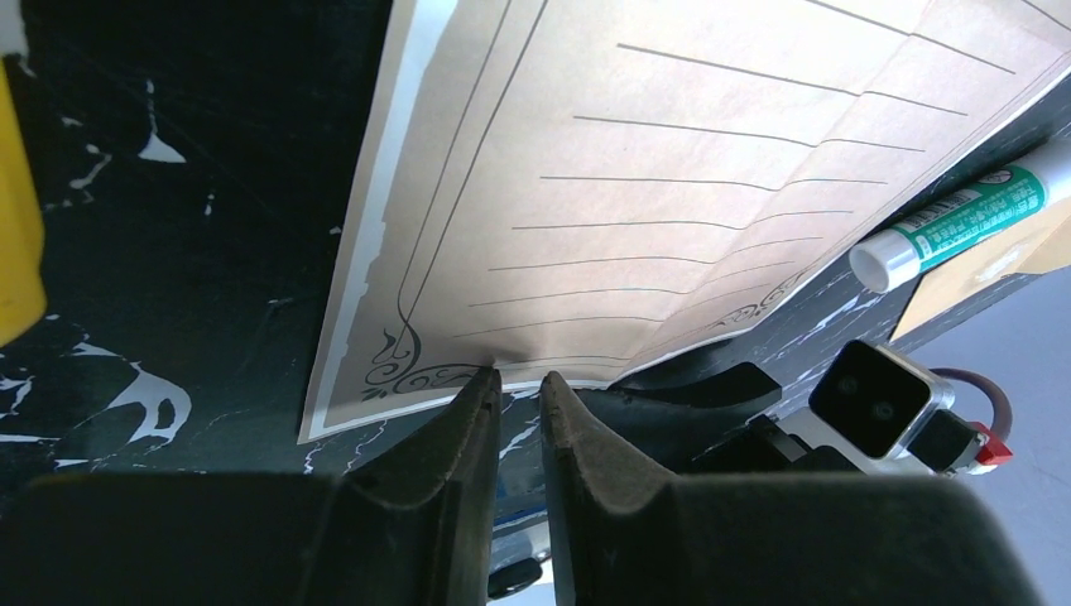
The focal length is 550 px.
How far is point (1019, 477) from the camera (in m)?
0.646
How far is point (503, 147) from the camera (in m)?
0.080
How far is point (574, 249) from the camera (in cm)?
11.3
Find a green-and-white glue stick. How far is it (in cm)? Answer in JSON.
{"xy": [961, 221], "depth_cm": 18.0}
